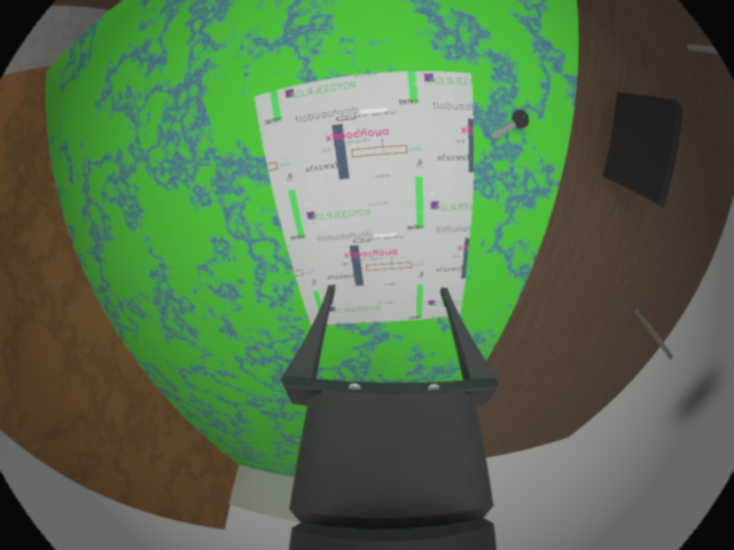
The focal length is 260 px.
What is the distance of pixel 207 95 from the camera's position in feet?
0.620

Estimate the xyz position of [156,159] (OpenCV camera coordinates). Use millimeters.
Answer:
(-262, -143, 223)

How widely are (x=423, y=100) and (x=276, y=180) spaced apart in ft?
0.547

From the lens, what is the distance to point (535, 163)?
8.68 inches

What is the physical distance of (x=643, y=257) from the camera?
3.975 ft

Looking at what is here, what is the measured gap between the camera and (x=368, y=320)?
34.9 centimetres

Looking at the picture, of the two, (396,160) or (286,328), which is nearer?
(396,160)

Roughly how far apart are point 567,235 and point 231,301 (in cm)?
164.5

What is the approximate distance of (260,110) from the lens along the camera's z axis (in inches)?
8.04

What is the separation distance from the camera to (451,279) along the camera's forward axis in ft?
1.007

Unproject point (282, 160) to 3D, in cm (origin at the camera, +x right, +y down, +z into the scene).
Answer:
(-8.5, -11.5, 23.5)

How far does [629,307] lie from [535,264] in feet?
4.903

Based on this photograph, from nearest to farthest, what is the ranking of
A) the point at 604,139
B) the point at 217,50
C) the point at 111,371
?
the point at 217,50
the point at 111,371
the point at 604,139

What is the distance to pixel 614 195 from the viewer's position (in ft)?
3.317

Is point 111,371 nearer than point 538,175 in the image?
No

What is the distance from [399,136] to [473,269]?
0.178 meters

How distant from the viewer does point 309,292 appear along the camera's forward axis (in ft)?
1.069

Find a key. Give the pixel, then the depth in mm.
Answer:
(516, 122), 196 mm
